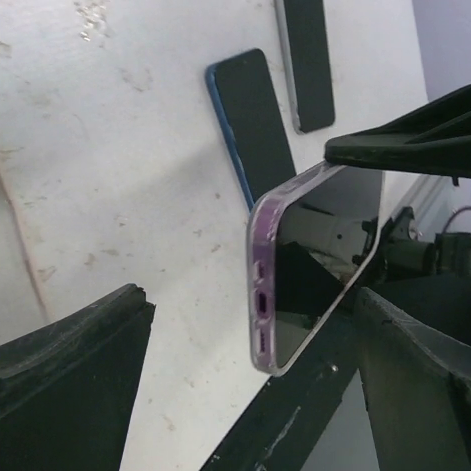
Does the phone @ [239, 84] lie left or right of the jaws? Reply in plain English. To grasp the phone @ [239, 84], the jaws have to slide left.
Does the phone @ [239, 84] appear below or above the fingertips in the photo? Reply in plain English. The phone @ [239, 84] appears above the fingertips in the photo.
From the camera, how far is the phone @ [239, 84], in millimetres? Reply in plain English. In this image, the depth of the phone @ [239, 84] is roughly 366 millimetres.
